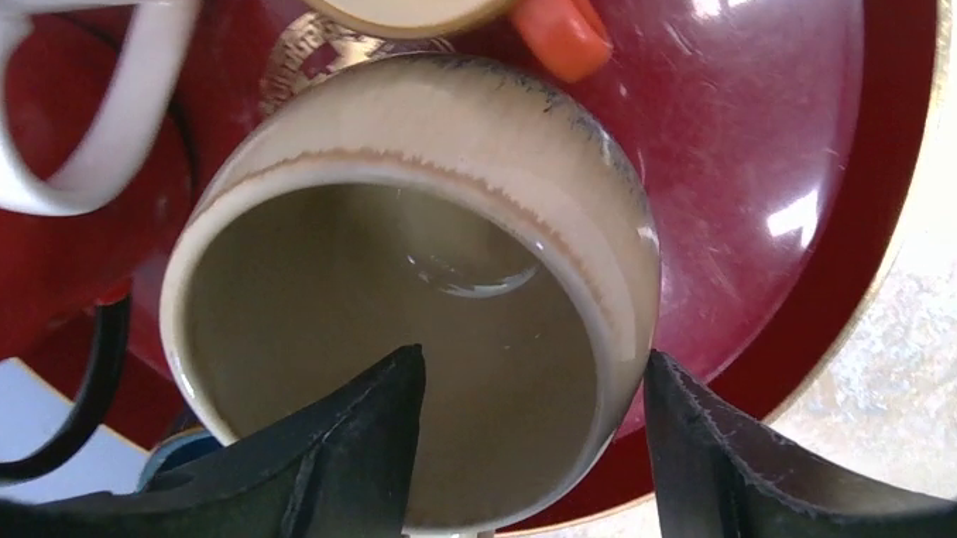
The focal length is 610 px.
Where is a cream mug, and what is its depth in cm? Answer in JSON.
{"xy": [421, 213], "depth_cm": 18.2}
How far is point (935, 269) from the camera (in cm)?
19.1
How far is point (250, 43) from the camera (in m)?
0.174
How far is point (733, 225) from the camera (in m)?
0.184
